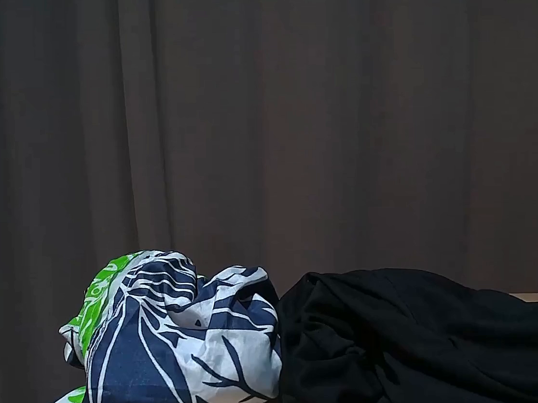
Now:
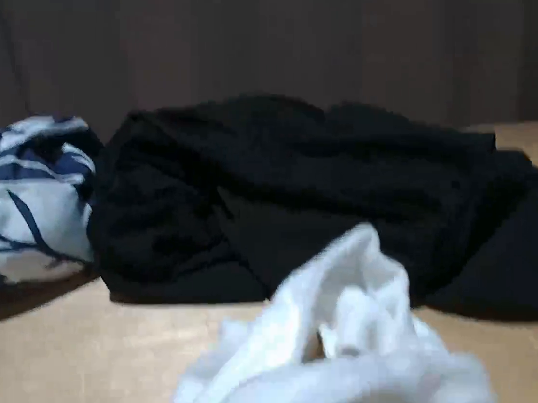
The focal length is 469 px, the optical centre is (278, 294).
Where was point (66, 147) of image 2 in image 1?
[255, 296]
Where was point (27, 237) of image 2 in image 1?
[234, 376]
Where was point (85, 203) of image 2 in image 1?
[273, 348]
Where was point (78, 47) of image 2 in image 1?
[221, 171]
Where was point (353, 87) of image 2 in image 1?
[462, 228]
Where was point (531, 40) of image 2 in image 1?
out of view
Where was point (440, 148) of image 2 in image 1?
out of view
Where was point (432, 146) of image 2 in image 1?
out of view
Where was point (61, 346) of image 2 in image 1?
out of view
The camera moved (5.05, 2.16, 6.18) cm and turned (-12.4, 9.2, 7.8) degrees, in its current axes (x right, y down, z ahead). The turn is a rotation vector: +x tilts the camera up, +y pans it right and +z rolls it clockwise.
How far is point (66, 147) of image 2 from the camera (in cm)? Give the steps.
Same point in image 1: (255, 296)
Lens distortion: too large to triangulate
Depth by eye ≈ 26.8 cm
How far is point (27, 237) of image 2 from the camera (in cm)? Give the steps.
Same point in image 1: (234, 376)
Lens distortion: too large to triangulate
Depth by eye ≈ 21.7 cm
